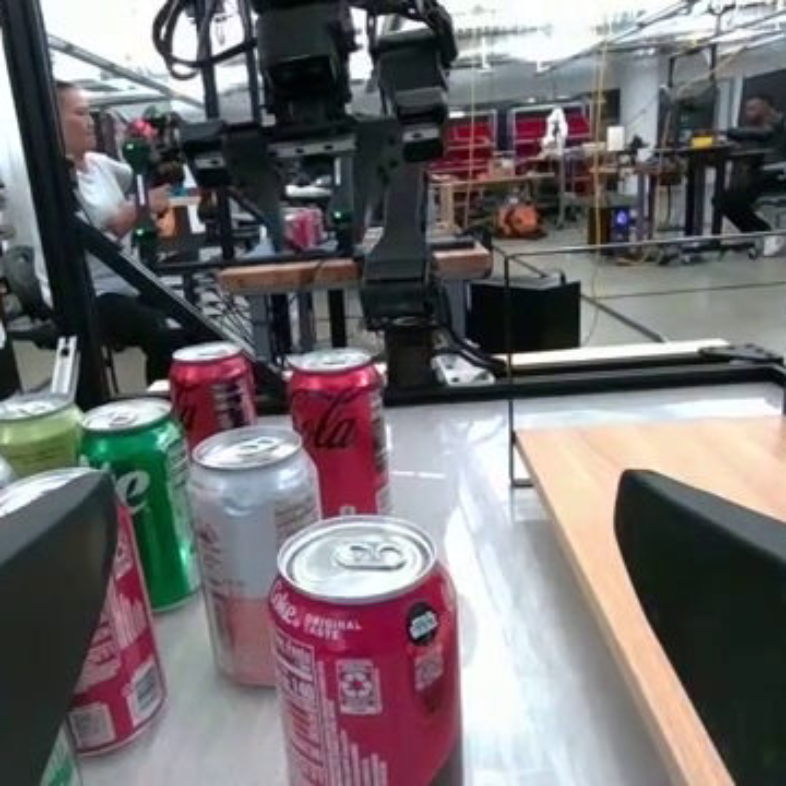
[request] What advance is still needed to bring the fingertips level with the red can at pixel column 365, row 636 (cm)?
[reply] About 8.2 cm
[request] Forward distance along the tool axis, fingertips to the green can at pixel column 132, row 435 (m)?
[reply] About 0.273 m
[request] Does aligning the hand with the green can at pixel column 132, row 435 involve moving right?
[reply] No
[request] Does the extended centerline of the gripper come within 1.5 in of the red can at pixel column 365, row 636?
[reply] No
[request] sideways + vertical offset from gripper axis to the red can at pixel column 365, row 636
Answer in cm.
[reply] Right 0.7 cm, then down 9.1 cm
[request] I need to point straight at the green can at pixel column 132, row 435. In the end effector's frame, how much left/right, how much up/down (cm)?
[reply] Left 11.1 cm, then down 10.9 cm
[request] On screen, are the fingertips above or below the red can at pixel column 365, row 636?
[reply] Above
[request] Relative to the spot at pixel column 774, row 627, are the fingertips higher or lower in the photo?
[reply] Higher
